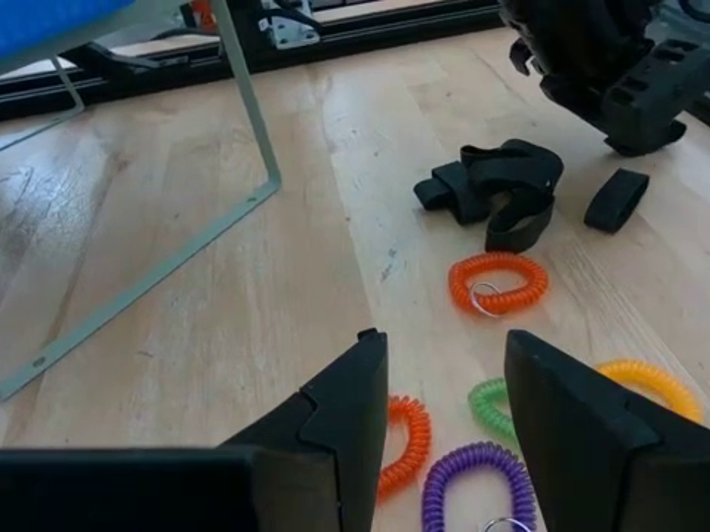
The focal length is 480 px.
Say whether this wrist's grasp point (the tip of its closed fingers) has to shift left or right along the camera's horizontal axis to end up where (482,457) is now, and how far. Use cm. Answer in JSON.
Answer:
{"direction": "right", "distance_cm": 3.5}

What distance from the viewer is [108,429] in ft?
0.81

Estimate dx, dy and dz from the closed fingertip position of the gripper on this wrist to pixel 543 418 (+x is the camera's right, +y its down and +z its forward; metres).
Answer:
(0.012, 0.007, -0.027)

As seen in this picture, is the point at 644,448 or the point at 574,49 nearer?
the point at 644,448

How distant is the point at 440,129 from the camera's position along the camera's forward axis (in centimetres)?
41.2

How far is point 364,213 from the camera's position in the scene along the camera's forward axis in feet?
1.13

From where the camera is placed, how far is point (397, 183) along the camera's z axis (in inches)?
14.33

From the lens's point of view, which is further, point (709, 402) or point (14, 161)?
point (14, 161)

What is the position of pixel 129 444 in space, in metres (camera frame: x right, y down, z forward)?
(-0.109, 0.087, 0.241)

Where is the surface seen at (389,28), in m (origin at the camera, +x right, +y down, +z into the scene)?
(0.042, -0.278, 0.556)

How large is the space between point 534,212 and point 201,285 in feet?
0.72

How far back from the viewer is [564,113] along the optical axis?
40.2cm

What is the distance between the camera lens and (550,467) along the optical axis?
7.8 centimetres

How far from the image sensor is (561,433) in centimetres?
7.3

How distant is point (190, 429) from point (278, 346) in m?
0.06

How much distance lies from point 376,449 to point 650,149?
357mm

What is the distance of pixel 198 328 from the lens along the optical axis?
28.9cm

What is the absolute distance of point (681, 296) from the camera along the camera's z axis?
24.8 cm

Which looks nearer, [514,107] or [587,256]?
[587,256]

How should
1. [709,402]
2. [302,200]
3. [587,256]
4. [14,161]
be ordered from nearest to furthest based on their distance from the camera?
[709,402], [587,256], [302,200], [14,161]

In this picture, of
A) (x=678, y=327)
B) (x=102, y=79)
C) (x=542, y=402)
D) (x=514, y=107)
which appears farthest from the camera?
(x=102, y=79)

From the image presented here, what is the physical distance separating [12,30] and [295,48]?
0.39 meters

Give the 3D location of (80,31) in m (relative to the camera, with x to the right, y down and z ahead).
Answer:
(-0.124, -0.106, 0.227)

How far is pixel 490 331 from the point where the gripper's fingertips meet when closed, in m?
0.16

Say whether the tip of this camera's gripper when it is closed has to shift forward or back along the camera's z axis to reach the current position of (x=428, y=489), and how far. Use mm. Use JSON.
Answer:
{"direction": "forward", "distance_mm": 90}

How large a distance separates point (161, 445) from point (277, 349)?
71 mm

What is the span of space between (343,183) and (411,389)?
190 mm
